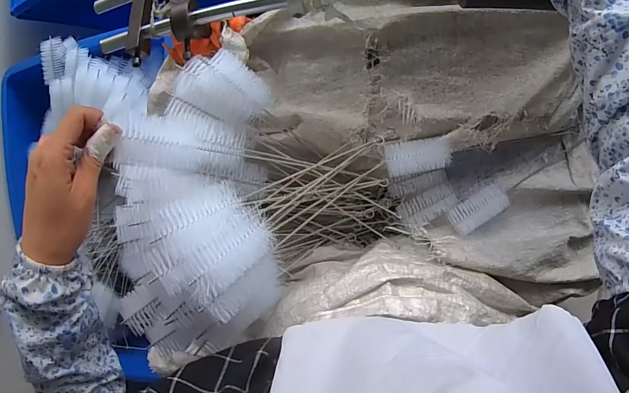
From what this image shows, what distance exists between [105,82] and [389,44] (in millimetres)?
427

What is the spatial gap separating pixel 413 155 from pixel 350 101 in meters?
0.091

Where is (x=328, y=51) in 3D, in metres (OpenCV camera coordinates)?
(0.010, -0.156, 0.415)

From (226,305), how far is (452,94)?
0.323 metres

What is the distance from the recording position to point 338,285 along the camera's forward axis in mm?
385

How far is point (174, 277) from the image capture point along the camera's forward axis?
287 mm

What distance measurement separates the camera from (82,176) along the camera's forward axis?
9.69 inches

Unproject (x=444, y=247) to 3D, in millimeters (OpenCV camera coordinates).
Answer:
(142, 56, 423)

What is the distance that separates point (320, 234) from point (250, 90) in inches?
7.79

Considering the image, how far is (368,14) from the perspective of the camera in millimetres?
393

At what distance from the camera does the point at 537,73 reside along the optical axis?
0.392 metres

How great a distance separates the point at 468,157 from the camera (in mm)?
482

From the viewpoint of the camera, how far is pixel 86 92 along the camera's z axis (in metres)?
0.536

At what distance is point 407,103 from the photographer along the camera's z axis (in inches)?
16.84

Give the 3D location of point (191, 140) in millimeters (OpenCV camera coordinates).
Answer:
(-113, -50, 350)

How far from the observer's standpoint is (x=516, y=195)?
1.469 ft
